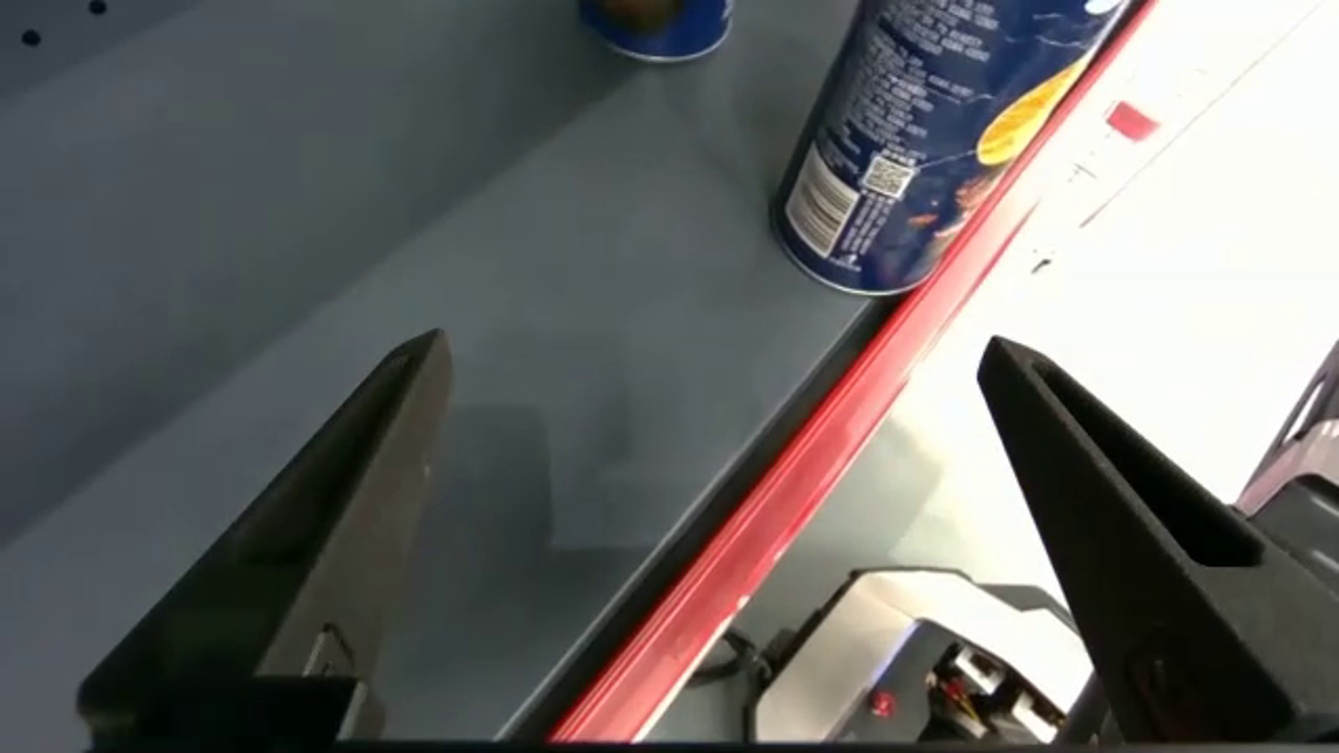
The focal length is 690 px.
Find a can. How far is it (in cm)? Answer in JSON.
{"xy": [955, 72], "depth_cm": 16.7}
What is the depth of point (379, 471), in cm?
9.4
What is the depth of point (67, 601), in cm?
18.3
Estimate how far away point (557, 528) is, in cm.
20.2
